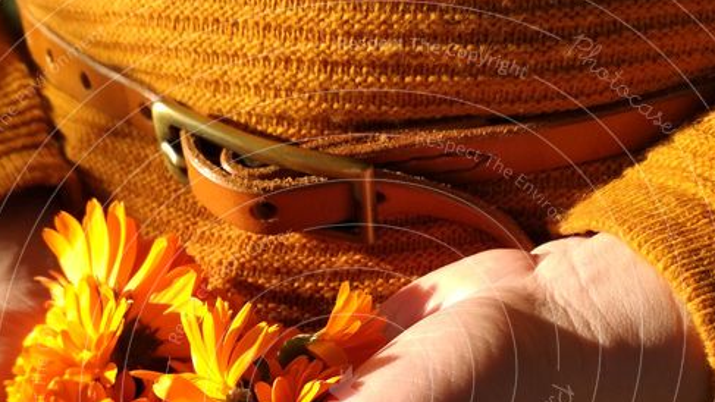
- Let me know the length of the belt buckle located at <269, 156>.
A: 3.3 inches B: 2.2 inches
- A
